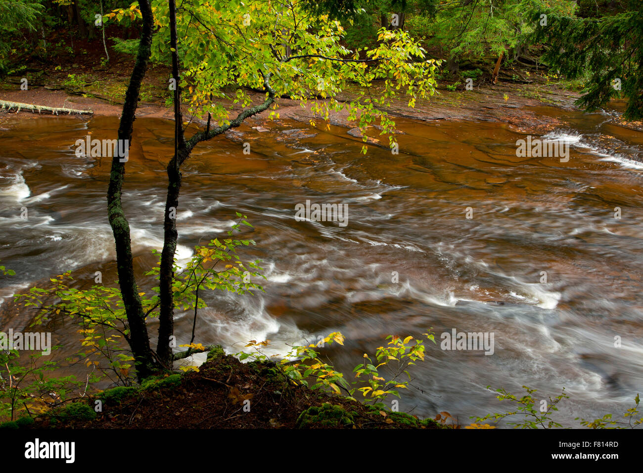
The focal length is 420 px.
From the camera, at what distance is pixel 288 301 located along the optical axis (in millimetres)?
7488

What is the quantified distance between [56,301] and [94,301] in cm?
325

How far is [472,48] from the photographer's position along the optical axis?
998 inches

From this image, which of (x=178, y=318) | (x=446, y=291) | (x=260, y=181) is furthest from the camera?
(x=260, y=181)

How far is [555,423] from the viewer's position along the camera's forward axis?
379 cm

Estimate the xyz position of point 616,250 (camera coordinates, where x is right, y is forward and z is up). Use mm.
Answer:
(6635, 9406, -317)

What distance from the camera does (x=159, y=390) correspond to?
333cm

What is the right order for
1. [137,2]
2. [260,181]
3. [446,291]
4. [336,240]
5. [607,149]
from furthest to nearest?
[607,149] → [260,181] → [336,240] → [446,291] → [137,2]

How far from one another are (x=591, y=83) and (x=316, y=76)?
746 cm

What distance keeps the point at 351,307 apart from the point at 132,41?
22.0m

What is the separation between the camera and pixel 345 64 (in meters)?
5.29

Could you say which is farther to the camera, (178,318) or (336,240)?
(336,240)

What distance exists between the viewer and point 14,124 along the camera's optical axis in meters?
17.8

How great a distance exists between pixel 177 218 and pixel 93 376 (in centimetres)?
654

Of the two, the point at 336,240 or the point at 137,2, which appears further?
the point at 336,240

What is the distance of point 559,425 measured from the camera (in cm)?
388

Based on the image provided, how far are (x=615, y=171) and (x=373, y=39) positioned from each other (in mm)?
19976

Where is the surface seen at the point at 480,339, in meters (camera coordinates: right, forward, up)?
(2.52, 6.64, -1.63)

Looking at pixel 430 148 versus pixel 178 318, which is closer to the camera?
pixel 178 318

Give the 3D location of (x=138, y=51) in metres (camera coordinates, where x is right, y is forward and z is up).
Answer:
(-1.48, 3.40, 1.50)

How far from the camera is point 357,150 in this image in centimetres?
1675

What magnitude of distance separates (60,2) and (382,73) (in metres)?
31.1

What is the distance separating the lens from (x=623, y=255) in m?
9.20
